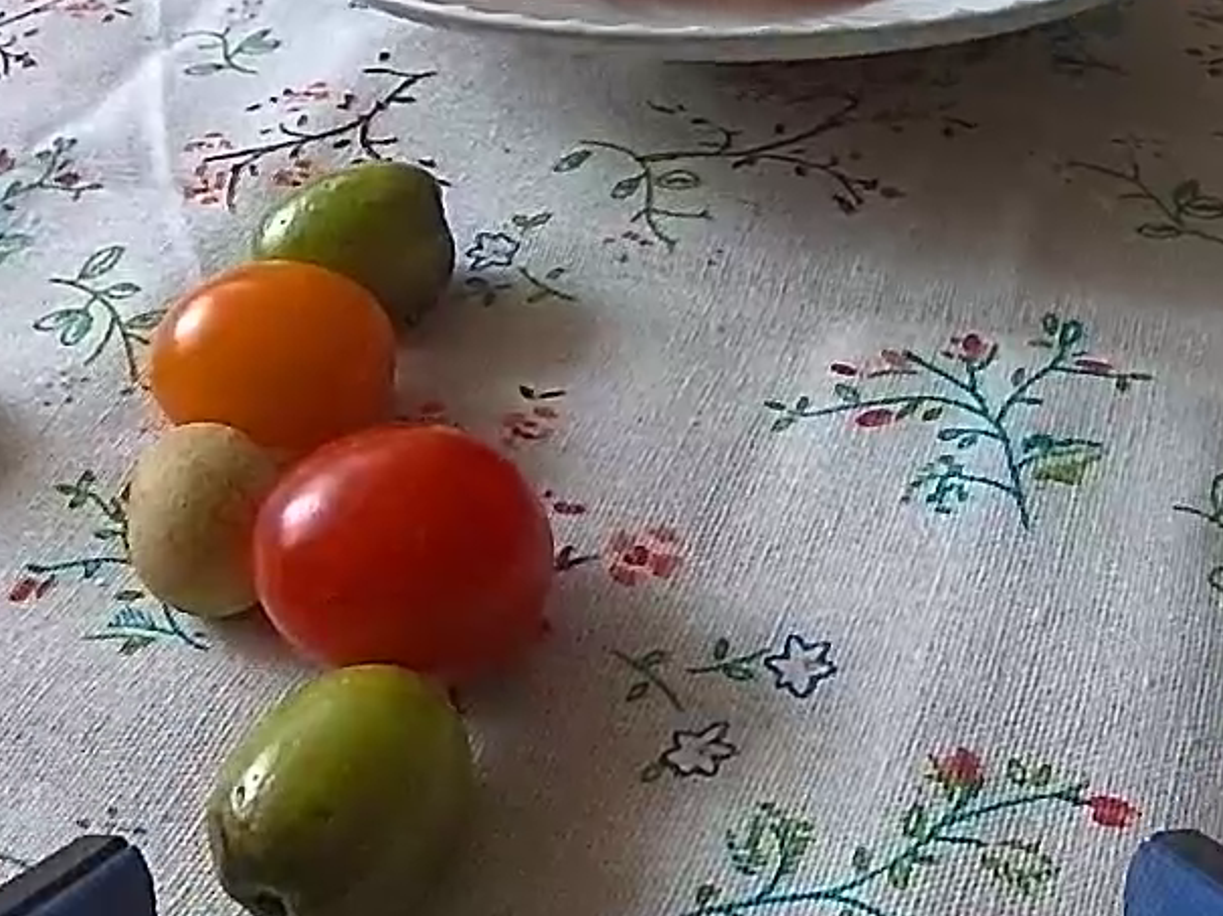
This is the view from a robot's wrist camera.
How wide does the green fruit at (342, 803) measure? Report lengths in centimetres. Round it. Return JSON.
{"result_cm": 3}
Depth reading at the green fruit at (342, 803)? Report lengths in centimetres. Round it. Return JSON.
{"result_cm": 16}
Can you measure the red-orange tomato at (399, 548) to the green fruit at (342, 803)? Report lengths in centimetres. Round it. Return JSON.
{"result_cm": 3}
